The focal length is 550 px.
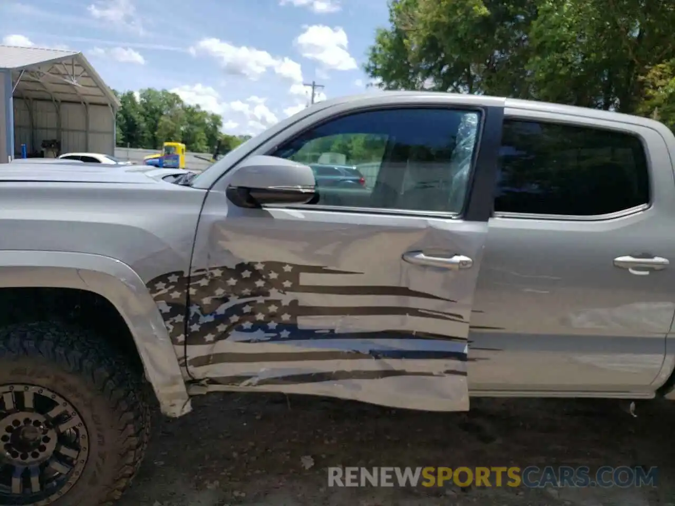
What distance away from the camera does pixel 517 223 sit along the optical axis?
239cm

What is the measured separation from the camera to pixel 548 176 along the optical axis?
251cm

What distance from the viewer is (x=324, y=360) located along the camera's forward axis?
229 cm

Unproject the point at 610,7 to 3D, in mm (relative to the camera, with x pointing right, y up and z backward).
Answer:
(4750, 4282, -9492)

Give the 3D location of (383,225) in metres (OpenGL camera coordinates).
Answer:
(0.19, 0.11, -2.26)

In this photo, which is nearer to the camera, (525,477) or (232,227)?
(232,227)

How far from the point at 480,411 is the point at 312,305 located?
76.6 inches

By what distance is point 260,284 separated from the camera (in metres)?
2.22

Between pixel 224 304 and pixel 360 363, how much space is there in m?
0.62

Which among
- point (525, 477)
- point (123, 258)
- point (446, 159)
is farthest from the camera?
point (525, 477)

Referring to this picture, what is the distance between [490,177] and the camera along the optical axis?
2398 mm

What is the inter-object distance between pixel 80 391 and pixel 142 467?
36.2 inches

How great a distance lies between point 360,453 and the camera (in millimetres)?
3084

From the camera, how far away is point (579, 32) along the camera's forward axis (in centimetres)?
1090

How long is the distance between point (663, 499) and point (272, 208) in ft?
8.11

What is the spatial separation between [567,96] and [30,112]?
35199 millimetres

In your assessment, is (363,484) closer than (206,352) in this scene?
No

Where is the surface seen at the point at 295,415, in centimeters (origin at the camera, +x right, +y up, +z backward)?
(-27, -104, -349)

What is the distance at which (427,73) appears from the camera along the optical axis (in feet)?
64.1

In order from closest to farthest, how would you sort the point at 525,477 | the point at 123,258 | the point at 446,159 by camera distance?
1. the point at 123,258
2. the point at 446,159
3. the point at 525,477

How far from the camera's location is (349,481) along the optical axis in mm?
2832

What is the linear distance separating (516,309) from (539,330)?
155 millimetres
